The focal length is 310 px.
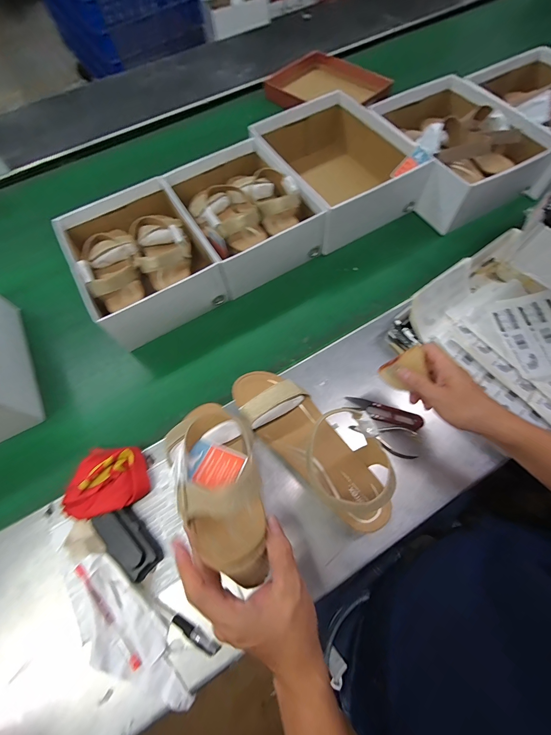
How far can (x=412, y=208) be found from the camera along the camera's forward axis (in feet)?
2.112

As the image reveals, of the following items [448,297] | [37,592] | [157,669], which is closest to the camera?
[157,669]

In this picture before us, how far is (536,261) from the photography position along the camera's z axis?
1.376ft

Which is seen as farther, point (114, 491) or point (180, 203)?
point (180, 203)

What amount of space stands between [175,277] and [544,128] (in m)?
0.763

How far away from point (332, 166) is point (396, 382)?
1.918 feet

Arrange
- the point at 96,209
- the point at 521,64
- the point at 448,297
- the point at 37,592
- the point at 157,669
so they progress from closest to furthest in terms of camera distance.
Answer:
the point at 157,669 → the point at 37,592 → the point at 448,297 → the point at 96,209 → the point at 521,64

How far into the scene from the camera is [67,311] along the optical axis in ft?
2.027

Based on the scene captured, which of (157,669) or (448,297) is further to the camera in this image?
(448,297)

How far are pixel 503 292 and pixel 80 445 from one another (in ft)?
2.586

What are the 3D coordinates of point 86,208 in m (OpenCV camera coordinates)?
(-0.356, -0.300, 0.582)

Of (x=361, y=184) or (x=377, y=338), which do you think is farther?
(x=361, y=184)

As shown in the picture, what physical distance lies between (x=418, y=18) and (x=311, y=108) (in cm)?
85.6

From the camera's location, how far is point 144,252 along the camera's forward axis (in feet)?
2.020

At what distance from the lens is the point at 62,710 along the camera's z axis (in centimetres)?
36.4

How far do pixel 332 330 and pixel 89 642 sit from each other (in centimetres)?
55.9

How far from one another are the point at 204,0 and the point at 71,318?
85.78 inches

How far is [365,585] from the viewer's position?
425 millimetres

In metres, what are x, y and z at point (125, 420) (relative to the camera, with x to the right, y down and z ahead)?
(-0.246, 0.086, 0.506)

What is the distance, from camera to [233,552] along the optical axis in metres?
0.246

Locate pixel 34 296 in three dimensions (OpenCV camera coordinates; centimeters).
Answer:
(-48.4, -14.3, 61.9)

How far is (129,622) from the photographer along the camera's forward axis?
0.387 m

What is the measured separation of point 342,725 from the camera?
23.8 cm
